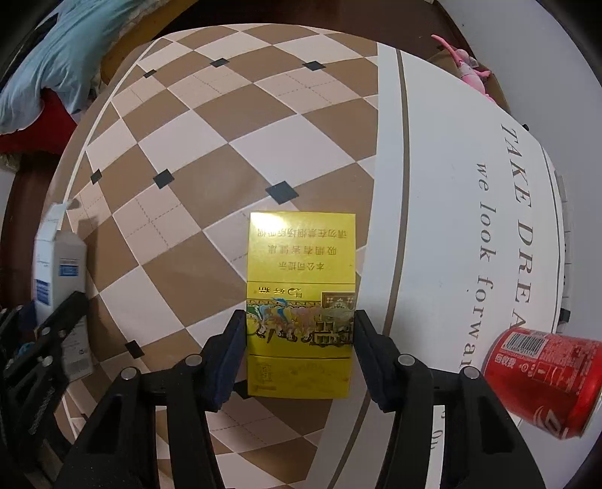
Checking the yellow cigarette box near <301, 278> against the checkered tablecloth near <211, 158>, the farther from the camera turns out to be the checkered tablecloth.
From where the picture was taken, the point at <143, 364> is about 12.0 cm away.
The z-distance from the camera to the point at <311, 433> is 11.9 cm.
Measured from the camera, the point at <444, 333> is 12.5 cm away.
As the crow flies, the checkered tablecloth near <211, 158> to the yellow cigarette box near <301, 278> is 9.6 cm.
